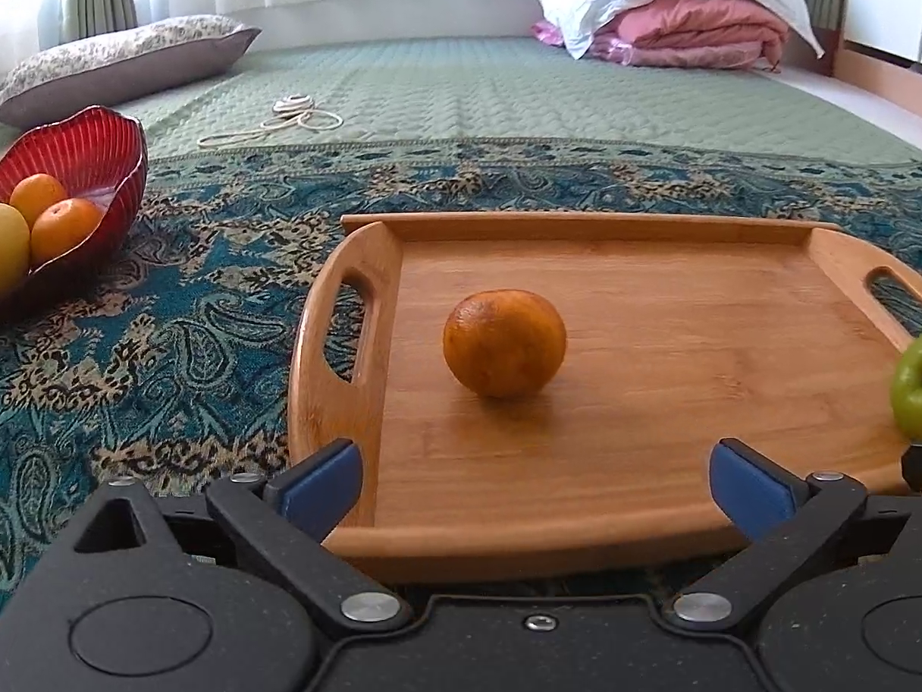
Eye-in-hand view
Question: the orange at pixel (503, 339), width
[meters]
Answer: 0.050m

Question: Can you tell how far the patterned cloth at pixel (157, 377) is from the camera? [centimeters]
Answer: 24.2cm

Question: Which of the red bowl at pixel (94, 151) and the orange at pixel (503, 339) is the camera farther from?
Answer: the red bowl

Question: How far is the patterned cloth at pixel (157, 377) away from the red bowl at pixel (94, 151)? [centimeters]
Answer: 30.1cm

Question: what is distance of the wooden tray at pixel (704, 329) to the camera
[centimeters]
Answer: 30.6cm

